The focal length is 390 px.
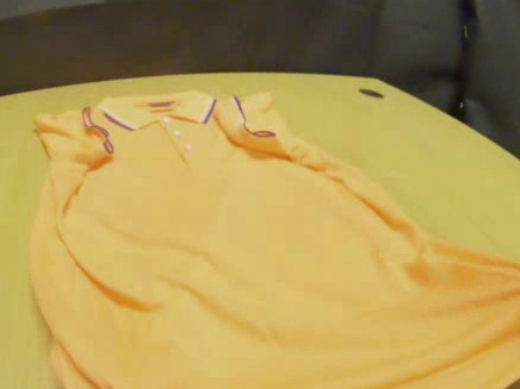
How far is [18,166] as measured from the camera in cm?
38.5

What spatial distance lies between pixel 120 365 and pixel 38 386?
0.053m

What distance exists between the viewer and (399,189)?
0.430 metres

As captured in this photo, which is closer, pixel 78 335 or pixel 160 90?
pixel 78 335

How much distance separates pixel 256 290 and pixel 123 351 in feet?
0.332

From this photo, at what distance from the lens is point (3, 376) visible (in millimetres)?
161

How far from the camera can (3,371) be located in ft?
0.537

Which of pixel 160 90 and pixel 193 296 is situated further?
pixel 160 90

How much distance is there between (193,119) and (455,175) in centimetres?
38.3

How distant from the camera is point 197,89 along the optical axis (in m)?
0.695

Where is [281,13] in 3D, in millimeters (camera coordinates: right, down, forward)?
(84, -464, 787)

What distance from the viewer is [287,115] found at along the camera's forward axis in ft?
1.972

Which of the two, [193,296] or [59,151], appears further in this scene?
[59,151]

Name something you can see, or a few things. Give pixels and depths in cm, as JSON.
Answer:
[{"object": "collar", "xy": [157, 107], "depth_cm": 54.5}, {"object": "orange short-sleeved polo shirt", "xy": [228, 270], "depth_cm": 26.7}]

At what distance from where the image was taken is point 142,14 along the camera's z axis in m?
0.681

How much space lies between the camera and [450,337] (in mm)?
221

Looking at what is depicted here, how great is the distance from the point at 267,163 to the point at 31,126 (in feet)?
1.205

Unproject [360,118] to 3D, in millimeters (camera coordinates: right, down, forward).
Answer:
(181, -150, 641)
